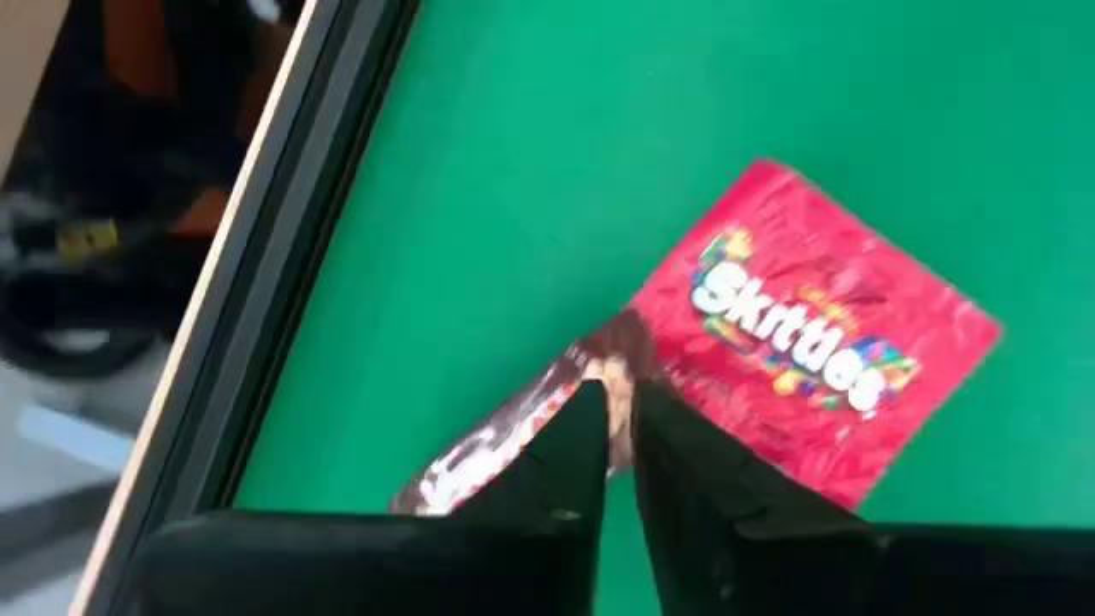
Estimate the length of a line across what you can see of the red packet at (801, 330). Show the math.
Physical size: about 8.5 cm
Endpoints: (682, 241), (922, 421)
Apparent size = sqrt((922 - 682)^2 + (421 - 241)^2) = 300 px
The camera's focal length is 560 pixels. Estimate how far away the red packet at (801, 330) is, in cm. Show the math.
Depth = focal length * physical size / apparent size = 560 * 8.5 / 300 = 15.9 cm
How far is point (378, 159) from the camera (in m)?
0.17
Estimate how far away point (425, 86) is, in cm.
17.3
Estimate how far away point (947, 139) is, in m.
0.16
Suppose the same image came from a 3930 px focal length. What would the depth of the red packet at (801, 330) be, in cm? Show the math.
Depth = focal length * physical size / apparent size = 3930 * 8.5 / 300 = 111.3 cm
